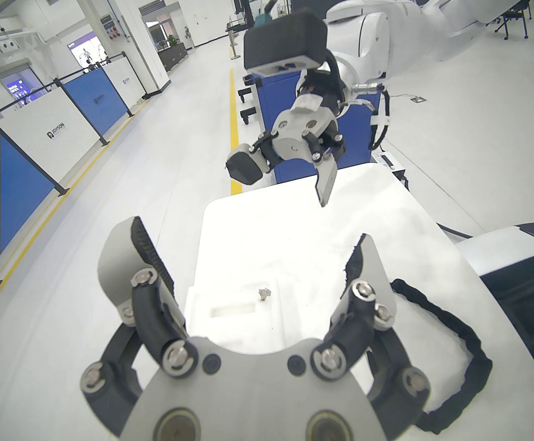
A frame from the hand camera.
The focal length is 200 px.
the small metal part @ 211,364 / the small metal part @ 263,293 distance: 14.0 in
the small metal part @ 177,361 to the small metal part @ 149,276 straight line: 1.6 in
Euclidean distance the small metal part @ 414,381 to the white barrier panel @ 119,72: 243.6 in
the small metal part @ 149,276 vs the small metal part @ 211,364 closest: the small metal part @ 211,364
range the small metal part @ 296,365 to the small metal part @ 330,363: 0.4 in
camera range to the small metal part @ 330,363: 2.2 in
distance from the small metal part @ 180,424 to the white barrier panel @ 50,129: 162.8 in
